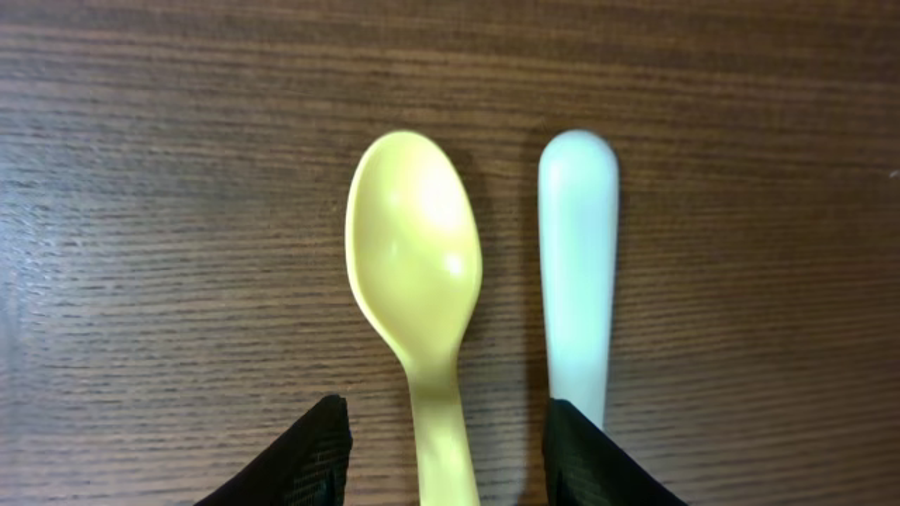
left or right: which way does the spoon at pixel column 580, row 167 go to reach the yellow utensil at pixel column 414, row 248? left
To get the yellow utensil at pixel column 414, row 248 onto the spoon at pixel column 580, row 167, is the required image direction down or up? up
